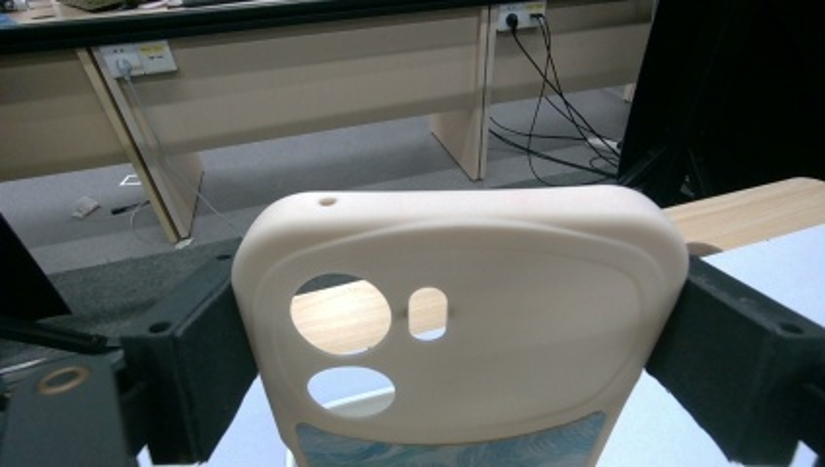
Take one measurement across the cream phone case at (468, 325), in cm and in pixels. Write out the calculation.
Physical span ≈ 8.0 cm
Edges: (246, 325), (662, 325)
Span in pixels = 662 − 246 = 416 px
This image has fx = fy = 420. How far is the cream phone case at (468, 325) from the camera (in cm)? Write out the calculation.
Depth = focal length × physical span ÷ span in pixels = 420 × 8.0 ÷ 416 = 8.1 cm
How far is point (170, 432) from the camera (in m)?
0.067
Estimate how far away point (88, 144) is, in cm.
128.3
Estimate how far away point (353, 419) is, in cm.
9.0
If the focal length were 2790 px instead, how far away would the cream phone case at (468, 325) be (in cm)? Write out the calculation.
Depth = focal length × physical span ÷ span in pixels = 2790 × 8.0 ÷ 416 = 53.7 cm
